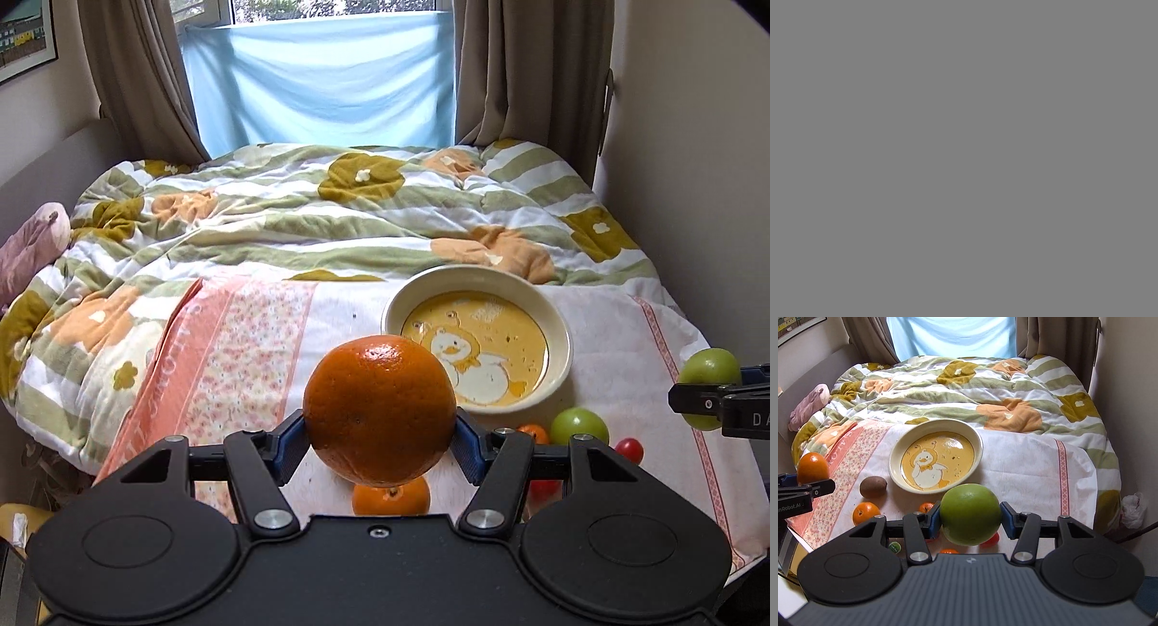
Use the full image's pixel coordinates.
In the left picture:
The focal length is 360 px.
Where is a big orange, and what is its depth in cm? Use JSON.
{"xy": [379, 409], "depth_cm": 11.5}
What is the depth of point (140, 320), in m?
0.692
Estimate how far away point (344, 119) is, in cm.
133.6
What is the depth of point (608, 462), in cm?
7.9
